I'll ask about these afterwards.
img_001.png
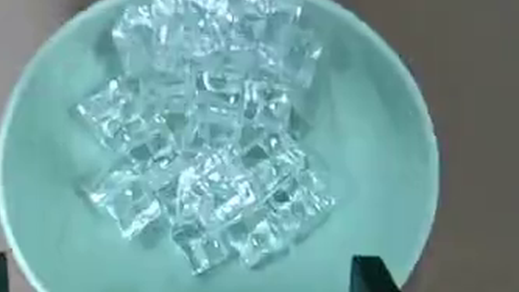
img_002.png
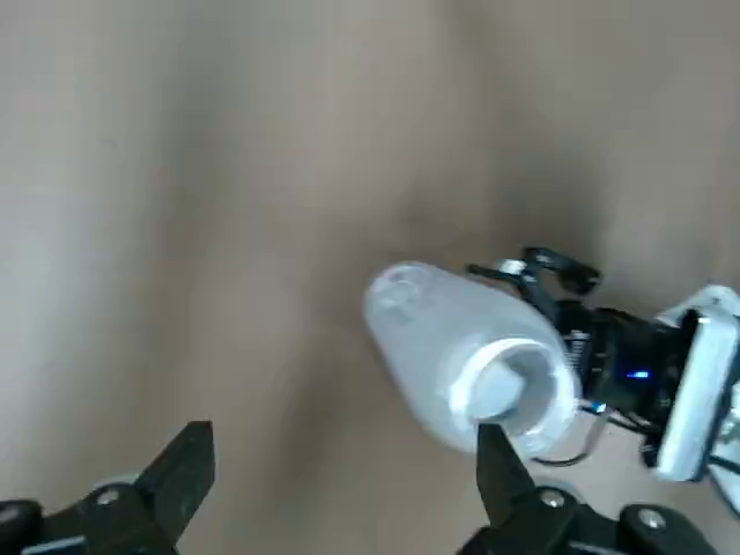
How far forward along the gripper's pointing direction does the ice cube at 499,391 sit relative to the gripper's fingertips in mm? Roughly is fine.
About 128mm.
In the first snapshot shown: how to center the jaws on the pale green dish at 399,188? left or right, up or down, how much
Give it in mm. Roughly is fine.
Right by 67mm and up by 7mm.
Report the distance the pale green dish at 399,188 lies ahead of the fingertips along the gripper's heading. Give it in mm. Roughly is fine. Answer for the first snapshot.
About 42mm.
